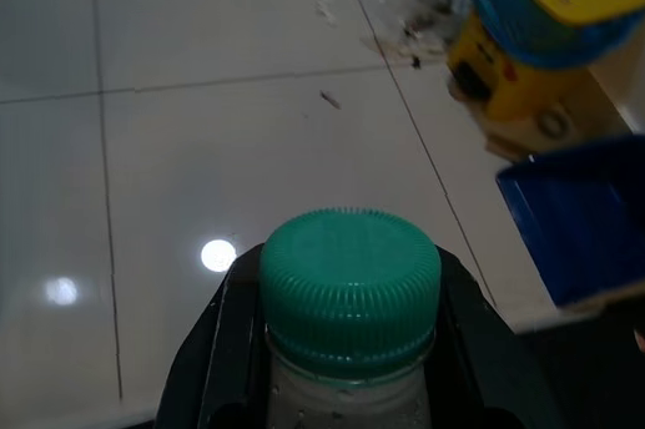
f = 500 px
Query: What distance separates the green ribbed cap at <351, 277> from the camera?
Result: Maybe 0.06 meters.
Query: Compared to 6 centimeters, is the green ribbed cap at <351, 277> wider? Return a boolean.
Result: false
